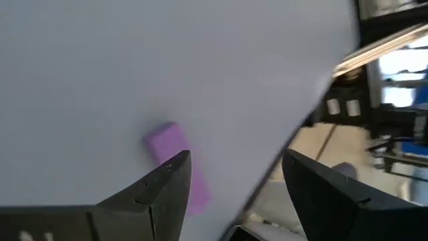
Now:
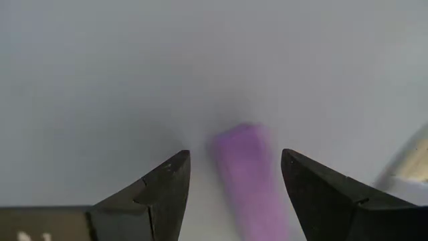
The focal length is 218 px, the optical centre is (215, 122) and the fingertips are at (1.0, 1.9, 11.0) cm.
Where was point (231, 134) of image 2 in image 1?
[163, 130]
